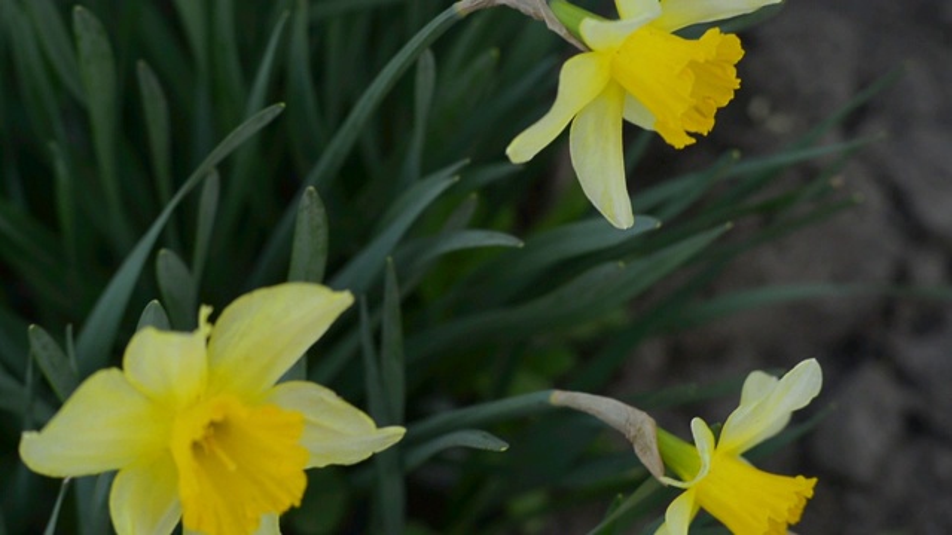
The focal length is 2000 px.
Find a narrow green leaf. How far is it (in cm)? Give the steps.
Position in the image: (563, 300)
Edge pixels: (408, 354), (723, 229)
Size in the image = √((723 - 408)² + (354 - 229)²) = 339 px
Physical size ≈ 10.9 cm
Distance from the camera = focal length × physical size / size in the image = 2000 × 10.9 / 339 = 64.3 cm
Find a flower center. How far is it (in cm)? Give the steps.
Position in the image: (679, 78)
Edge pixels: (612, 61), (732, 92)
Size in the image = √((732 - 612)² + (92 - 61)²) = 124 px
Physical size ≈ 3.3 cm
Distance from the camera = focal length × physical size / size in the image = 2000 × 3.3 / 124 = 53.2 cm
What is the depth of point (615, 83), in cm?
54.2
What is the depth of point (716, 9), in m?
0.551
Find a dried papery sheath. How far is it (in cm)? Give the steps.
Position in the image: (619, 422)
Edge pixels: (555, 391), (664, 465)
Size in the image = √((664 - 555)² + (465 - 391)²) = 132 px
Physical size ≈ 3.4 cm
Distance from the camera = focal length × physical size / size in the image = 2000 × 3.4 / 132 = 51.5 cm
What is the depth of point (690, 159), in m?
0.867
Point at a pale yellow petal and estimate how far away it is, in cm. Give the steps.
Position in the image: (97, 430)
Edge pixels: (23, 458), (155, 407)
Size in the image = √((155 - 23)² + (458 - 407)²) = 142 px
Physical size ≈ 3.3 cm
Distance from the camera = focal length × physical size / size in the image = 2000 × 3.3 / 142 = 46.5 cm
